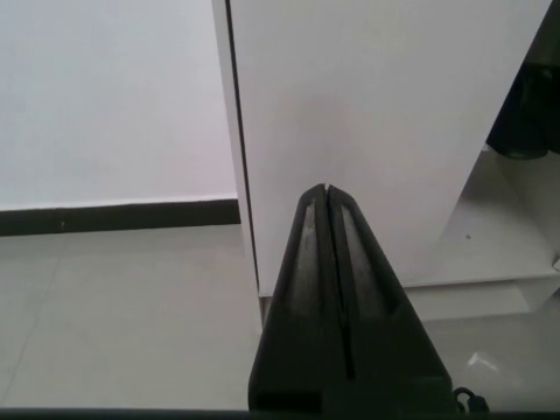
Query: What's the z-distance of the point at (x=92, y=337) from the camera?
Result: 717 mm.
Query: How far is the point at (x=144, y=336) from where the picture was taken?
Result: 715 mm.
Query: Along the viewing direction, how far away is the point at (x=187, y=235)?
Result: 844 mm.
